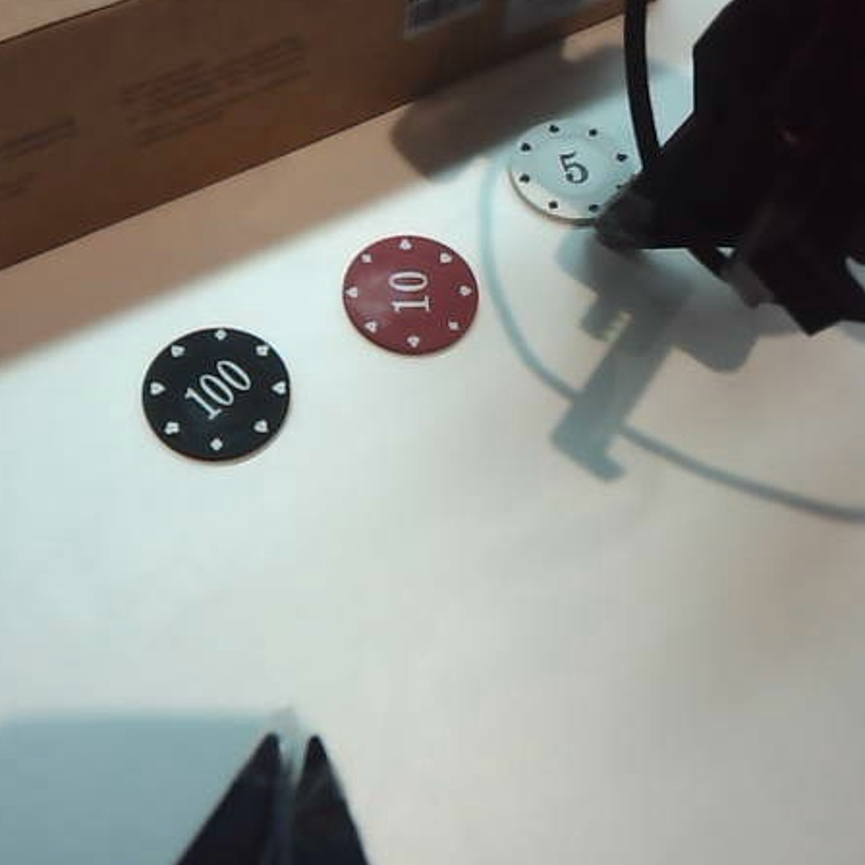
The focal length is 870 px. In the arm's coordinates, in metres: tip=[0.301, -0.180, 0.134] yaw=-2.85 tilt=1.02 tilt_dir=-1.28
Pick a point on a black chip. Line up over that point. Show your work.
Black chip: pixel (213, 394)
Where the gripper would land: (323, 844)
Gap right in the picture ≈ -0.034 m
Gap up in the picture ≈ 0.105 m
Picture right, in the arm's axes = (cos(yaw), sin(yaw)) = (cos(-2.85), sin(-2.85)) = (-0.958, -0.287)
Picture up, in the arm's axes = (-sin(yaw), cos(yaw)) = (0.287, -0.958)
Move = gap right × picture right + gap up × picture up = -0.034 × (-0.958, -0.287) + 0.105 × (0.287, -0.958) = (0.063, -0.091) m
New position = tip + move = (0.301, -0.180) + (0.063, -0.091) = (0.364, -0.271) m
Length of the move = √(0.063² + (-0.091)²) = 0.111 m
Lined up before moving (within 0.02 m)? 0.111 ≥ 0.02, so no
